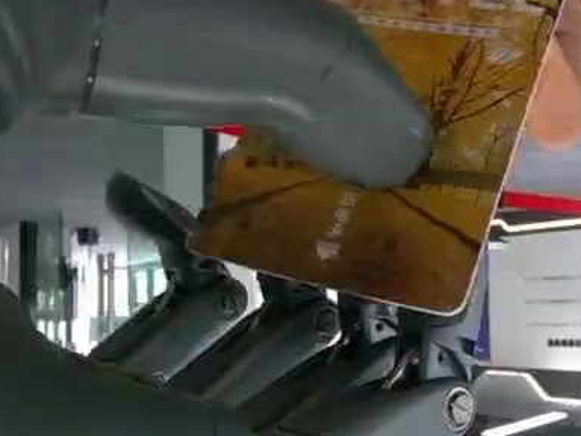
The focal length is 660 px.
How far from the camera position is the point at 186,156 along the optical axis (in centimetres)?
411.4

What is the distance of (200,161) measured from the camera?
4.030m

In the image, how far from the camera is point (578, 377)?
6.925 meters

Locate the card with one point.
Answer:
[460,120]

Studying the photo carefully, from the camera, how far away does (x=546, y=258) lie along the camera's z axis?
749.5 cm

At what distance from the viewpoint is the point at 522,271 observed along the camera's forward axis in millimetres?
7726
